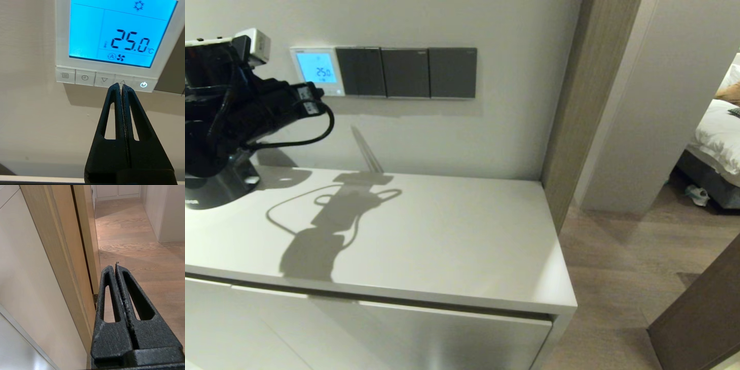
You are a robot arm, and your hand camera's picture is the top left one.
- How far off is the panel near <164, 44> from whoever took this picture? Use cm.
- I'd estimate 11.7 cm.
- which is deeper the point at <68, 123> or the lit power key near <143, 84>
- That's the point at <68, 123>.
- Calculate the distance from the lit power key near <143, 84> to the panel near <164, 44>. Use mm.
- It comes to 37 mm.
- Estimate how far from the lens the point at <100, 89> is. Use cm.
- About 16.9 cm.
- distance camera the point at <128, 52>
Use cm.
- I'd estimate 12.2 cm.
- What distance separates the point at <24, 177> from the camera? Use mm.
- Maybe 253 mm.
